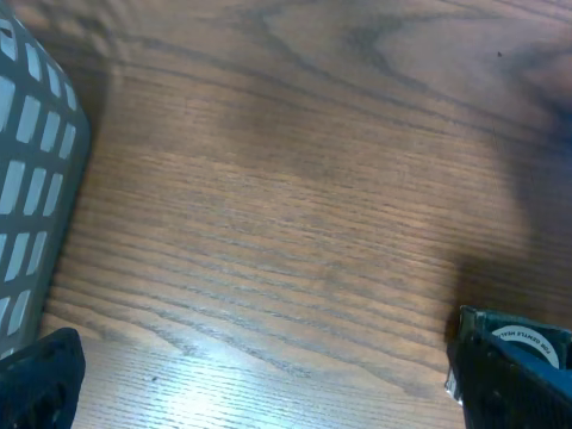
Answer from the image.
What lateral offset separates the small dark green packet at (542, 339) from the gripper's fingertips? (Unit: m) Right: 0.175 m
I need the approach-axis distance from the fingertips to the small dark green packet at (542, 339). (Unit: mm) 113 mm
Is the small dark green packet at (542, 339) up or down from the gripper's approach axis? Down
